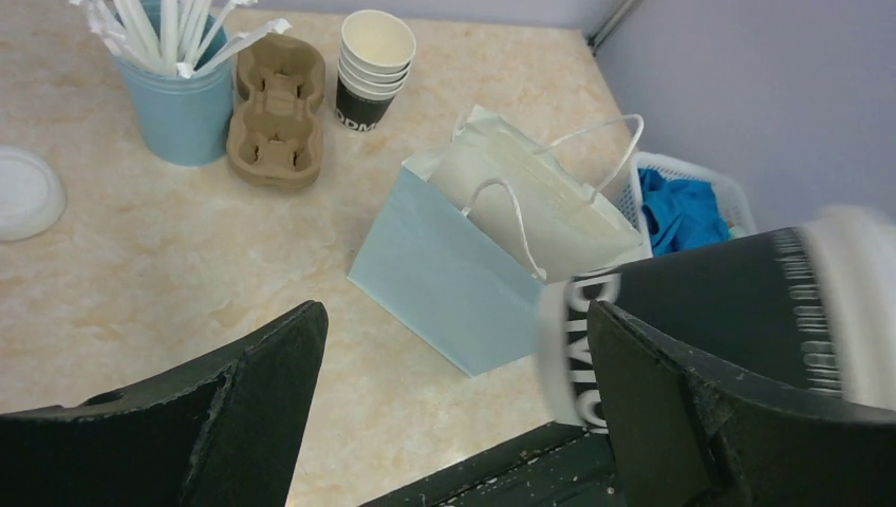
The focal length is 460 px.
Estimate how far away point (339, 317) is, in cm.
56.7
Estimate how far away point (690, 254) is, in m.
0.164
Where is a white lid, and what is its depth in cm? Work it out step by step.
Location: (32, 194)
Edges: (32, 154), (32, 235)
Size in pixels = 235 - 154 = 81 px
Actual size ≈ 8.3 cm
Depth = focal length * actual size / size in pixels = 460 * 8.3 / 81 = 47.1 cm
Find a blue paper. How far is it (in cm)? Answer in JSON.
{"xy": [433, 269], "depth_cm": 45.0}
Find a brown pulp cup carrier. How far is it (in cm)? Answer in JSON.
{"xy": [275, 137], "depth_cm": 58.5}
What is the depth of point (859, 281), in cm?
12.8
